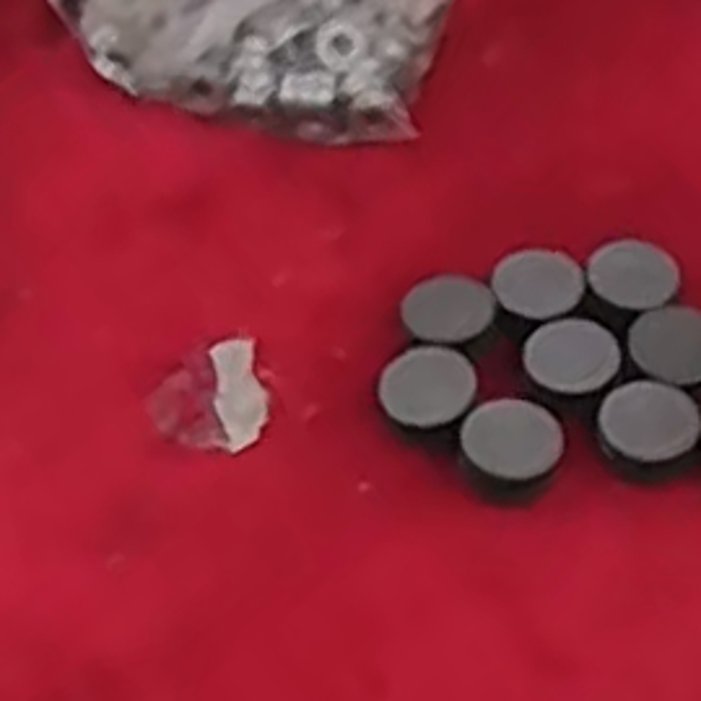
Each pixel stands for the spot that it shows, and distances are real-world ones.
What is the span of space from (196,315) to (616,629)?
0.19 meters

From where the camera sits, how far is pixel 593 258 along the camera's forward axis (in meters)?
0.55

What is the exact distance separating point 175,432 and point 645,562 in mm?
165

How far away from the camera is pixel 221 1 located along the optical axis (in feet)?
2.02

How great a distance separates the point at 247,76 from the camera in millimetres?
620

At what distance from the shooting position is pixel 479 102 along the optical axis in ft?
2.06

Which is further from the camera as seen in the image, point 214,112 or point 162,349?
point 214,112

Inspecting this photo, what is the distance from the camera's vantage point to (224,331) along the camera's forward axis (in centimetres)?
56.5

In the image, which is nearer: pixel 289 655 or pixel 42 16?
pixel 289 655

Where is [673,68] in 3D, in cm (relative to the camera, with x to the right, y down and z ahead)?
(13.5, -11.8, 63.5)

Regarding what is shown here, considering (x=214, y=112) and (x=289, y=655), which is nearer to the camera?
(x=289, y=655)

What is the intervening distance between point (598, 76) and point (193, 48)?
0.547 ft

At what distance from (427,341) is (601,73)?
0.17 m

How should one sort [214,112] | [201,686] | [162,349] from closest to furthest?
[201,686] < [162,349] < [214,112]

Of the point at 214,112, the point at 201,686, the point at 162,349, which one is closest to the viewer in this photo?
the point at 201,686

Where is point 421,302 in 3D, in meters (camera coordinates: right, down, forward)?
(0.025, -0.017, 0.549)

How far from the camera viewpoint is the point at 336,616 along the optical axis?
0.48m

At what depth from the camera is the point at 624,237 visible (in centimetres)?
56.1

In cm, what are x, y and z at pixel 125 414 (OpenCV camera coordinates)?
(-7.7, 2.2, 54.4)

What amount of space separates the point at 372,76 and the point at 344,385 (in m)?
0.14

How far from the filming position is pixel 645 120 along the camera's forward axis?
618 mm

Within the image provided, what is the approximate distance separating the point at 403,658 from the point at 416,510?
5.4cm

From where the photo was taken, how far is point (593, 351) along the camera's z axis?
0.53m
